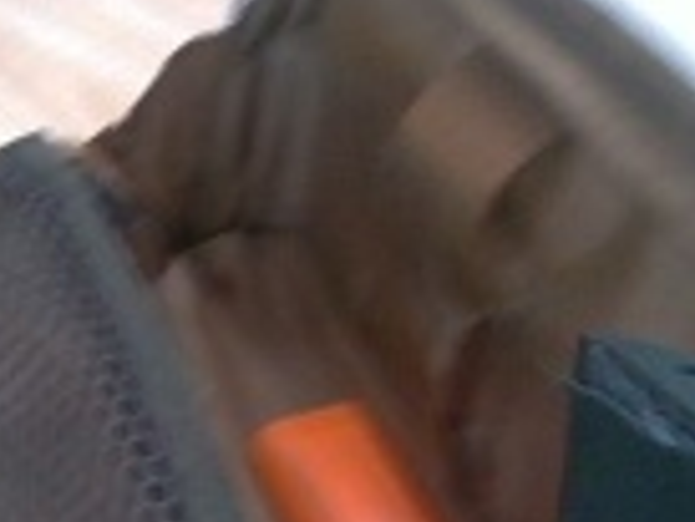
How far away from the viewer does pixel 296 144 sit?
0.813 feet

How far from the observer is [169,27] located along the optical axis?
0.36 m

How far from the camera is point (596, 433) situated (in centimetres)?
9.8

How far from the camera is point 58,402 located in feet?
0.57

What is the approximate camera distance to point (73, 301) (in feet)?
0.62

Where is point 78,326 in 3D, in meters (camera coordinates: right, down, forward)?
(-0.046, 0.011, 0.184)

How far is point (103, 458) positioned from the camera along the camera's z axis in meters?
0.17

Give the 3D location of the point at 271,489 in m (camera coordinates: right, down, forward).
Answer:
(-0.015, 0.045, 0.216)

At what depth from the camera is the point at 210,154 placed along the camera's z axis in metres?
0.25

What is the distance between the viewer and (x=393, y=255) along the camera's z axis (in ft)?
0.75

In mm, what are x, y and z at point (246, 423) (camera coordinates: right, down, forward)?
(-22, 34, 229)

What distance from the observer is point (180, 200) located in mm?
253
